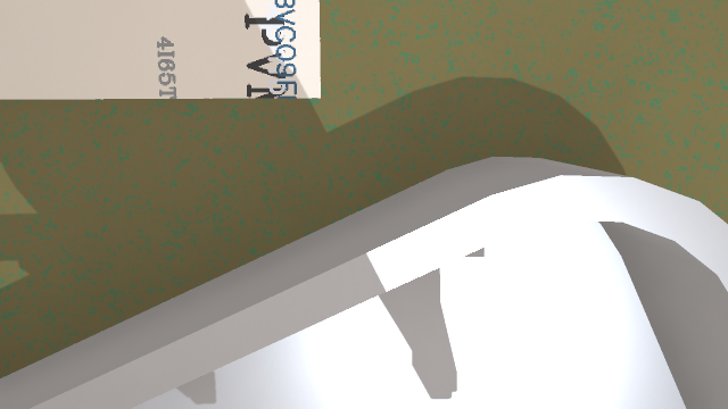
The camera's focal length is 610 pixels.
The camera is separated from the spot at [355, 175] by 15 cm.
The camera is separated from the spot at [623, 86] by 15 cm.
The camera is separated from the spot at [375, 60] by 15 cm.
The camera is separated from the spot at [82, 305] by 15 cm.
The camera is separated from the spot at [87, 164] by 15 cm.
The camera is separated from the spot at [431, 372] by 15 cm.
